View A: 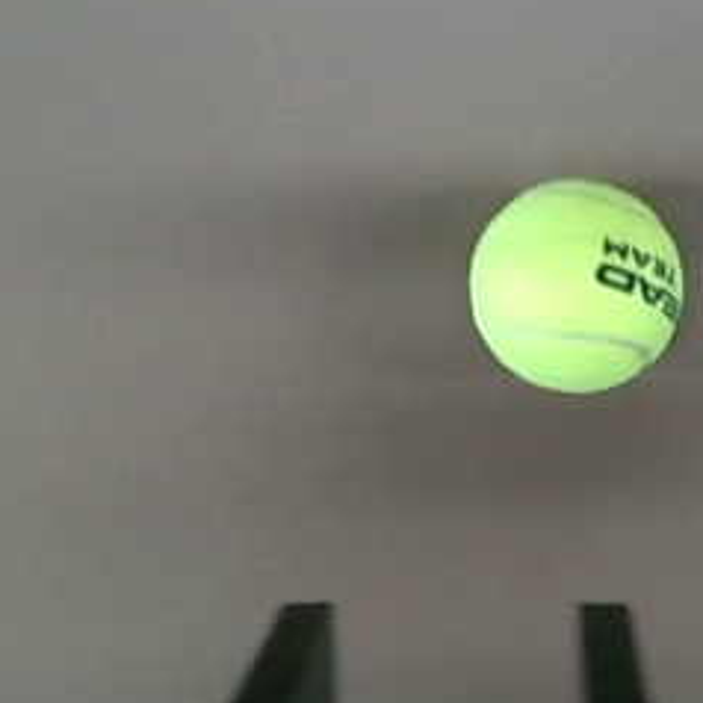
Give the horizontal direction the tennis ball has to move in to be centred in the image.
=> Left
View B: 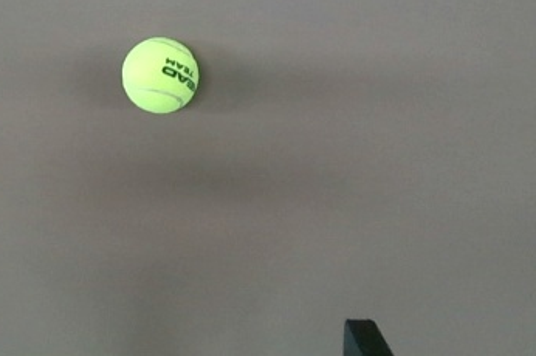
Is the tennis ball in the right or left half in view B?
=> Left
